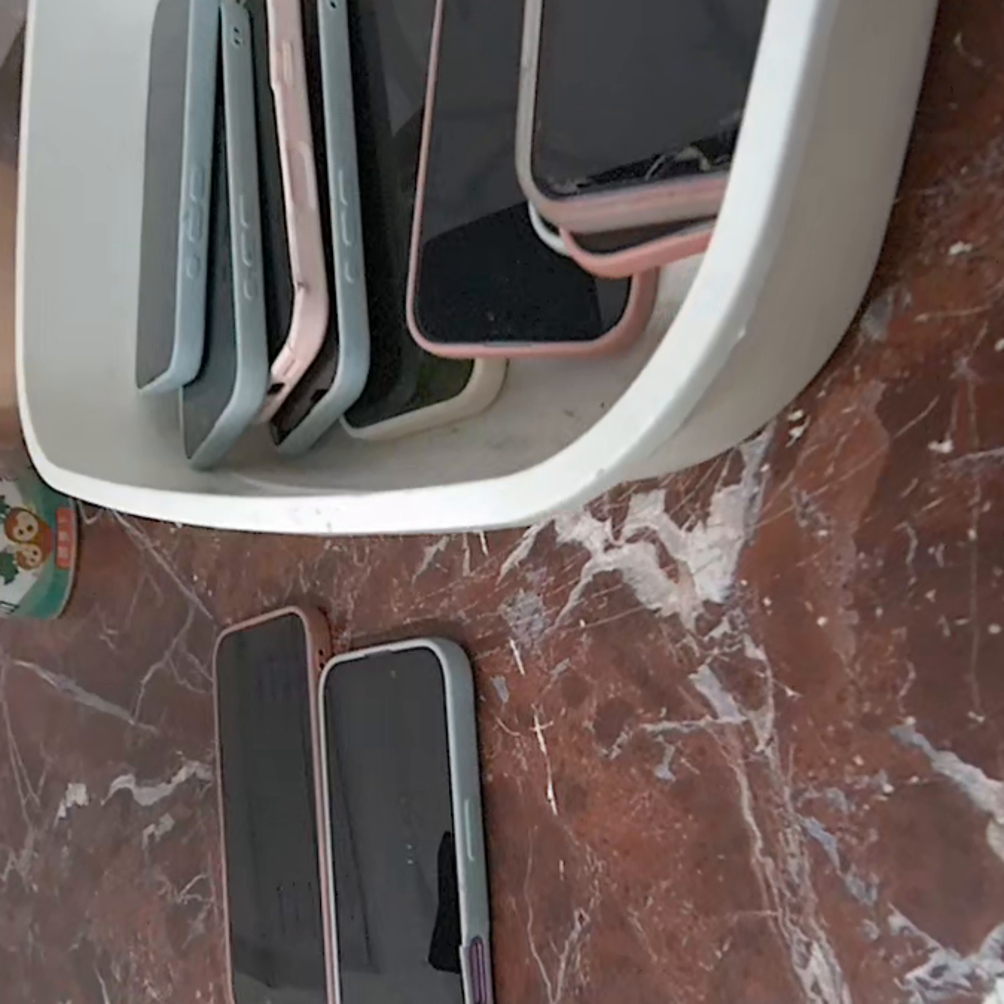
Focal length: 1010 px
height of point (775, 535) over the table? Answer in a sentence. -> Relative to the table, the height of point (775, 535) is 0.0 cm.
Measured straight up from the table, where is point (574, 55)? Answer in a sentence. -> Measured up from the table, point (574, 55) is at 4.8 cm.
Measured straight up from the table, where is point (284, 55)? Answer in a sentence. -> Measured up from the table, point (284, 55) is at 3.6 cm.
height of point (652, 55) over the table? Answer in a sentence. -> Relative to the table, the height of point (652, 55) is 4.3 cm.
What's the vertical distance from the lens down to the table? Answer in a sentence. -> The lens's height over the table is 21.6 cm.
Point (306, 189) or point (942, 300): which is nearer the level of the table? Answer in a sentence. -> The one that's lower is point (942, 300).
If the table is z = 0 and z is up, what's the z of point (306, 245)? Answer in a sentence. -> Point (306, 245) is 3.8 cm above the table.
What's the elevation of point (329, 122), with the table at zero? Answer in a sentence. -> Point (329, 122) is 2.9 cm above the table.
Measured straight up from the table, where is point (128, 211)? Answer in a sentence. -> Point (128, 211) is 4.2 cm above the table.
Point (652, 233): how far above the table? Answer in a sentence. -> Relative to the table, the height of point (652, 233) is 3.6 cm.
